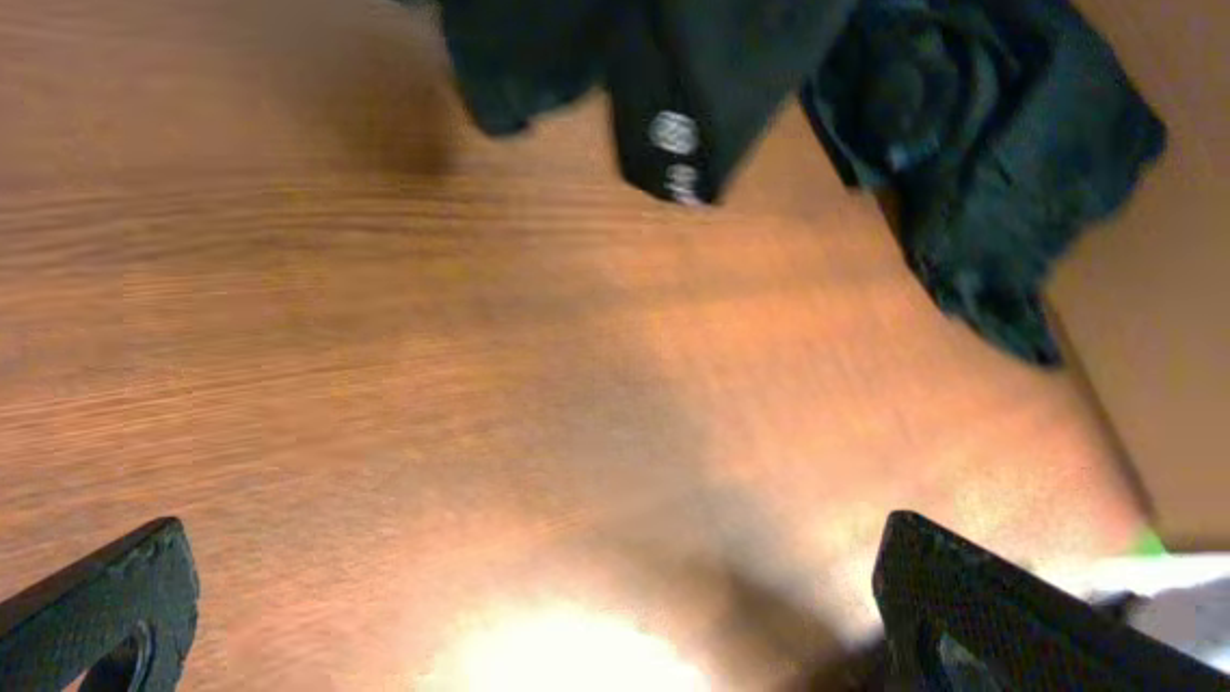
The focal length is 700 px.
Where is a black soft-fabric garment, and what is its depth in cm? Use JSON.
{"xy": [978, 109], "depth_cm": 63.2}
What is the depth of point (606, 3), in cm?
27.9
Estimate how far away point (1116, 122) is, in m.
0.676
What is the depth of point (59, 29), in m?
0.325
